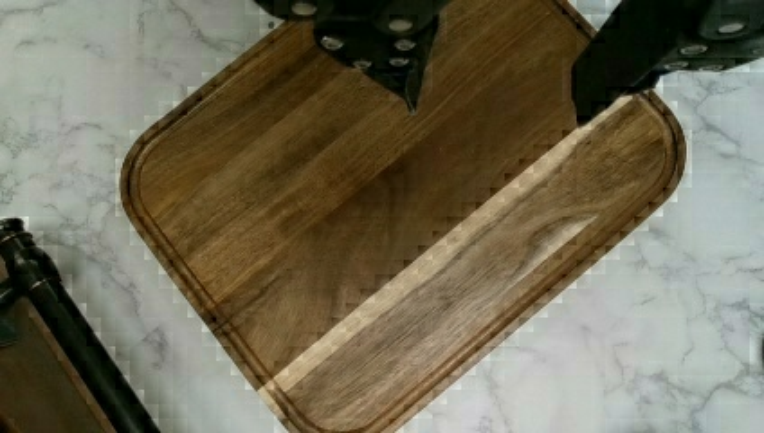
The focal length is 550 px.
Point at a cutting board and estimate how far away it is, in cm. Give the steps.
Pixel: (364, 231)
Opposite edges: (279, 28), (521, 322)
Size in pixels = sqrt((521 - 279)**2 + (322 - 28)**2) = 381 px
True size ~ 31.1 cm
Distance from the camera = focal length * true size / size in pixels = 550 * 31.1 / 381 = 44.9 cm
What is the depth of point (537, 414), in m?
0.428
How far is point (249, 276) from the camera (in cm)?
43.9
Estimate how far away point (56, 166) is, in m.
0.471
